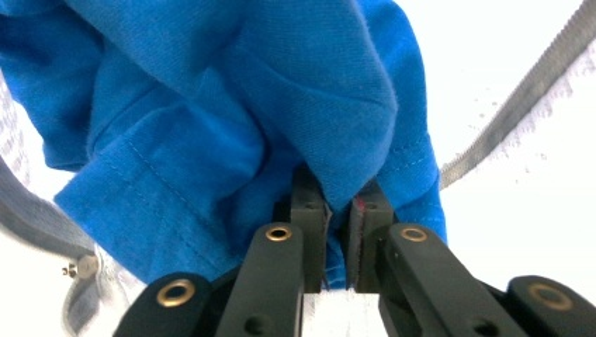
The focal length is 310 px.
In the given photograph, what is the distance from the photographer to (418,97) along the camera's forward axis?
9.9 centimetres

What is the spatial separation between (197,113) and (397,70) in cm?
6.4

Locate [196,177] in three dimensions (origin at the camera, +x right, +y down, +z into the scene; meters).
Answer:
(-0.030, 0.003, 0.089)

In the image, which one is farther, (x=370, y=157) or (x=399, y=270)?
(x=370, y=157)

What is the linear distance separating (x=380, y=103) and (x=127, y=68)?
3.12 inches

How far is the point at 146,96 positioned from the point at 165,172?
0.024m

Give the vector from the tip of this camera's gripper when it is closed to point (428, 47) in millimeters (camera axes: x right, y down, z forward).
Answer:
(54, -67, 35)

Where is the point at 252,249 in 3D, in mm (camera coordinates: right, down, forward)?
(-10, 17, 66)

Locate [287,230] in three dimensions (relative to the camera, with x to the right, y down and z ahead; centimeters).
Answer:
(-0.3, 1.5, 7.3)

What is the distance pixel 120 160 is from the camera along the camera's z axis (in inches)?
3.20

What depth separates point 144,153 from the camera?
0.278ft

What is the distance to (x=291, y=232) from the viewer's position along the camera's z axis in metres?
0.072

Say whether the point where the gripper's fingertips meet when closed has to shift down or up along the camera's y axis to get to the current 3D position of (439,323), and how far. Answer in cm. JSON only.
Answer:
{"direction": "down", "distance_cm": 1.7}

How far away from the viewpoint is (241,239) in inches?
3.76

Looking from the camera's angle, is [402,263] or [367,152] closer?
[402,263]

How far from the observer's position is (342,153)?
0.276 feet

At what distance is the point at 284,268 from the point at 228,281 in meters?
0.013

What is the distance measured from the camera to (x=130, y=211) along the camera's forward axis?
0.268 ft

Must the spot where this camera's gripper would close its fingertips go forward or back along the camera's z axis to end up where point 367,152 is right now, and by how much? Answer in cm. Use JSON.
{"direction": "back", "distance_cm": 2.9}

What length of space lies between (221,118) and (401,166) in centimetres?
6.1

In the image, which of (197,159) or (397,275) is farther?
(197,159)

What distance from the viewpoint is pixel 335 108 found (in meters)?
0.081

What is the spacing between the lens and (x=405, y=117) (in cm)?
10.2

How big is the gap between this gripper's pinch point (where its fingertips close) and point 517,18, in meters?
0.132
